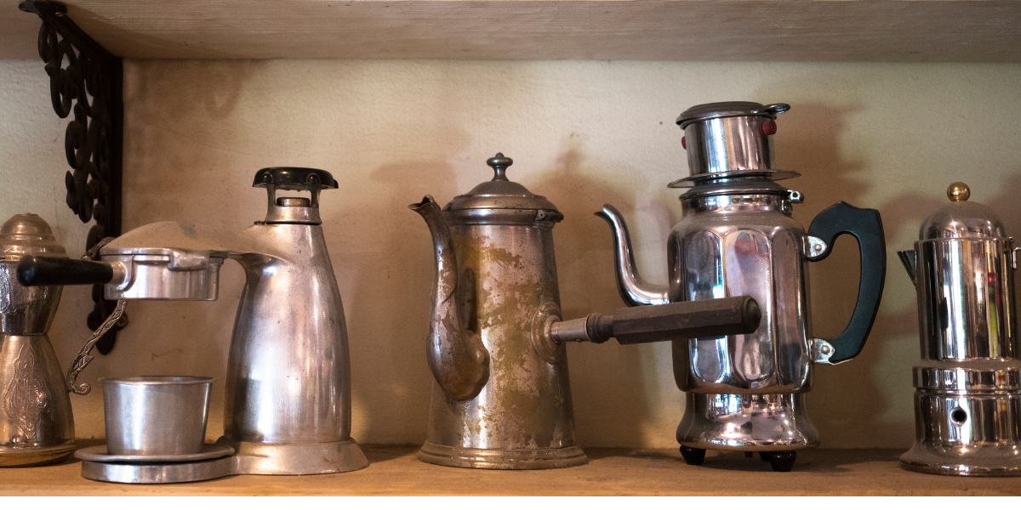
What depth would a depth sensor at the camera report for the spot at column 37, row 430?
Looks like 82.9 cm.
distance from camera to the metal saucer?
Approximately 75.8 cm.
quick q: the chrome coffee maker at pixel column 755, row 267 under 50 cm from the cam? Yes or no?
No
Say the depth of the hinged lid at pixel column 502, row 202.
Depth: 86.5 cm.
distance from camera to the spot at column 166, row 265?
Its depth is about 76.9 cm.
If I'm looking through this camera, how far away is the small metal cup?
Roughly 76.5 cm.
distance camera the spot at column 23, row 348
About 84.6 cm from the camera.
